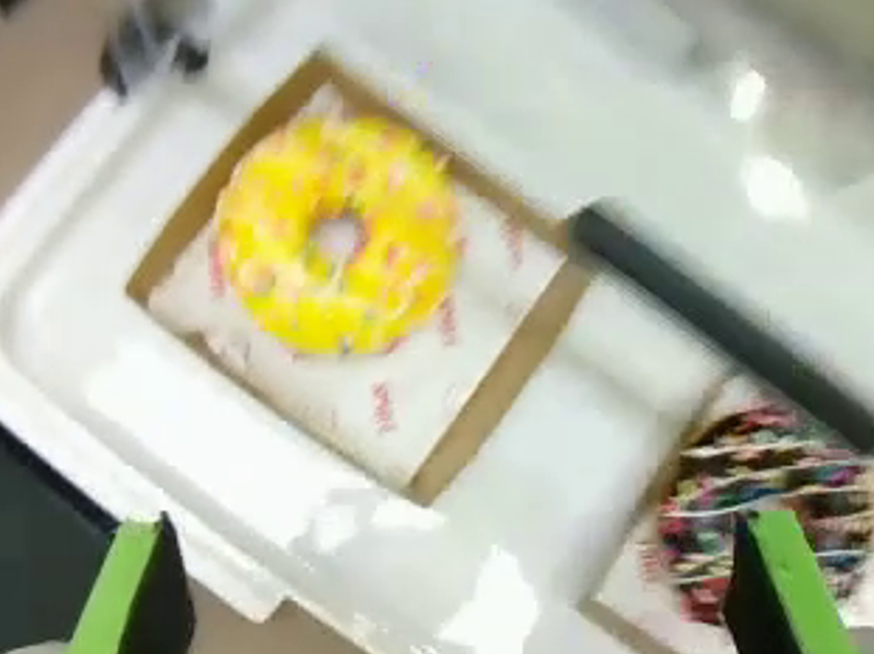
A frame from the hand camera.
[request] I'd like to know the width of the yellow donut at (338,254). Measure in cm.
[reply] 9.0 cm.
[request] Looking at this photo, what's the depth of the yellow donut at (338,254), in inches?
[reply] 15.3 in.
